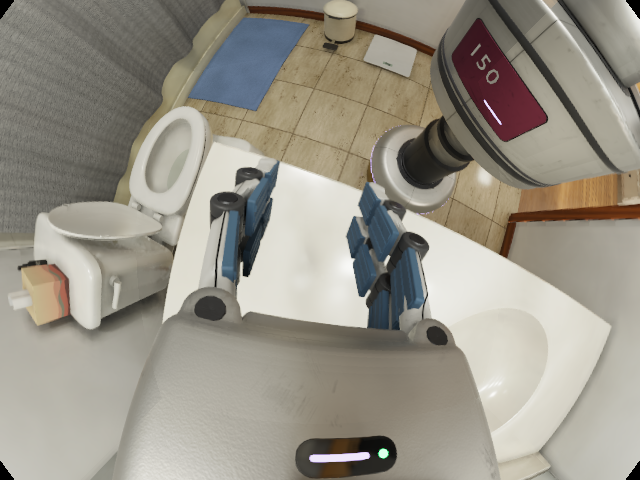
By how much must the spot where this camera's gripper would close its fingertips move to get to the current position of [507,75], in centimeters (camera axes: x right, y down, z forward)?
(20.4, -16.0, 0.0)

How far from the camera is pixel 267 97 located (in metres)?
1.165

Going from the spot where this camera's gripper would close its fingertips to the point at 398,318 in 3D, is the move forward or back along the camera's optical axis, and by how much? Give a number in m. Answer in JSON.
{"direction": "back", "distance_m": 0.068}

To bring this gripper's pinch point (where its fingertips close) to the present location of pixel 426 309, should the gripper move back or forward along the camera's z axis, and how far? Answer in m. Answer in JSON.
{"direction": "back", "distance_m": 0.074}

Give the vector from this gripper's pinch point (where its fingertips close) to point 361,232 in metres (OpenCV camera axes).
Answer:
(0.030, 0.011, 0.005)

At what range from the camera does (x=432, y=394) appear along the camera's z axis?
4.1 centimetres

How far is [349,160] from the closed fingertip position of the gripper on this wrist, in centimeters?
110.6

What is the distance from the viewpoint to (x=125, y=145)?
885 millimetres

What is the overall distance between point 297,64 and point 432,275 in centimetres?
143.5

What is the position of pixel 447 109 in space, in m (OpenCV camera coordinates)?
(0.198, -0.203, 0.287)

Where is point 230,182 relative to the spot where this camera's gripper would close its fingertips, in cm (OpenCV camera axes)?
(-12.8, -6.8, 17.1)

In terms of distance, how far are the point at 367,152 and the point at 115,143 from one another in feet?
4.446

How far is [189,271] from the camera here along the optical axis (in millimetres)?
326

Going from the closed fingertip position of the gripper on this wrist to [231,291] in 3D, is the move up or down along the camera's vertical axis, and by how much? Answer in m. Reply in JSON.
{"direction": "down", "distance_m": 0.031}

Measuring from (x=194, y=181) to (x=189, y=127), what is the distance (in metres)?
0.301

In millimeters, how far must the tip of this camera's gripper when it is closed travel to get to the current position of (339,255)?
177

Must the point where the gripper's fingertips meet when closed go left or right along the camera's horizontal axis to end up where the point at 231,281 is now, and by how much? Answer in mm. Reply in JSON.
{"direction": "left", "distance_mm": 23}

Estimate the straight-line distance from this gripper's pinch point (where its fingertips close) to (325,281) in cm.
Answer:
18.8

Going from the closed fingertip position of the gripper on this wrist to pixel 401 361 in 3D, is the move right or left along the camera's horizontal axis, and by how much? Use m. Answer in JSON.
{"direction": "right", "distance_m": 0.022}

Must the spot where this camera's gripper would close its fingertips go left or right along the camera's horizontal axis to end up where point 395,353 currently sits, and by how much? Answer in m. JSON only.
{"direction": "right", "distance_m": 0.021}
